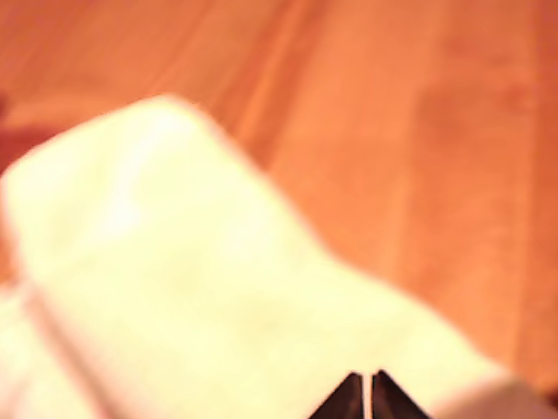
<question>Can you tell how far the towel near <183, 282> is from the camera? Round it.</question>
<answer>approx. 8 inches</answer>
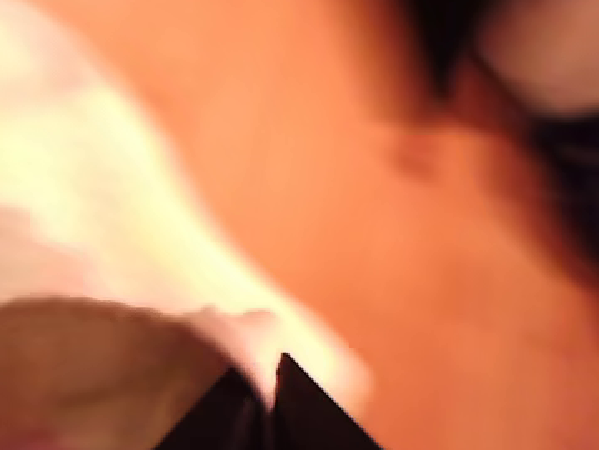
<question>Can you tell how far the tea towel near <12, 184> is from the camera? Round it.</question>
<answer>approx. 10 inches</answer>
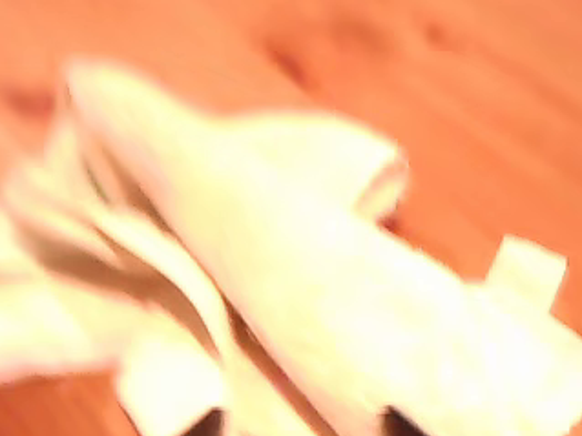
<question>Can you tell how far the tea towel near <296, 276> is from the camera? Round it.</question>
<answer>approx. 11 inches</answer>
